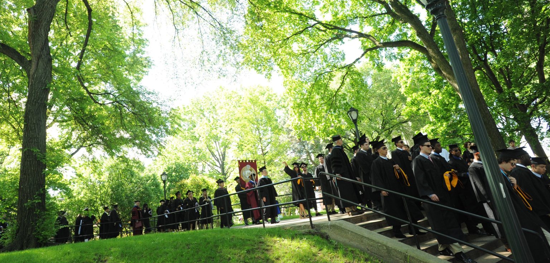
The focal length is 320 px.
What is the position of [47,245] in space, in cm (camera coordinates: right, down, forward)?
(-617, 309, 870)

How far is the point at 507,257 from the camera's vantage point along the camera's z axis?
4914mm

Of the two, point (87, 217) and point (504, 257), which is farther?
point (87, 217)

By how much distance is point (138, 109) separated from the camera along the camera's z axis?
50.6ft

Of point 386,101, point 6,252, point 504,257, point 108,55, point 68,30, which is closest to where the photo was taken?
point 504,257

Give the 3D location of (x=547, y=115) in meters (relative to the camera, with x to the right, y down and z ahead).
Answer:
(11.75, -0.68, 13.84)

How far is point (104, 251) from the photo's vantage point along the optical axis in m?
6.32

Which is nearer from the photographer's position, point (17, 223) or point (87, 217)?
point (17, 223)

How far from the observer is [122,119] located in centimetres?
1529

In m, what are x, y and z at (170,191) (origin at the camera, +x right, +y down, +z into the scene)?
(-10.01, 5.78, 30.70)

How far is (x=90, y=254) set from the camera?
6.12 m

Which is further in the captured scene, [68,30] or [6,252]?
[68,30]

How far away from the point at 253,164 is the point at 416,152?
974 centimetres

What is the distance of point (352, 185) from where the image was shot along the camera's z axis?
8703mm

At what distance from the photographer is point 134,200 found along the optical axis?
1121 inches

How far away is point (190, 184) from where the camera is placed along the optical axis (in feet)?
92.0

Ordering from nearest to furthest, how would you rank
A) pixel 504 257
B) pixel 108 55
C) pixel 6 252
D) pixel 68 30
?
pixel 504 257 < pixel 6 252 < pixel 68 30 < pixel 108 55

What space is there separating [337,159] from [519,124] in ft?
33.6

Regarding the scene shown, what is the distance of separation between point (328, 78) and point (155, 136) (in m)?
9.37

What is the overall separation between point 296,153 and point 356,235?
2791cm

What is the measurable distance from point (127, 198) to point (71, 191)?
19273 millimetres

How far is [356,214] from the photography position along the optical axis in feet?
27.1

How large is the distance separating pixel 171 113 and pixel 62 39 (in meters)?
5.66
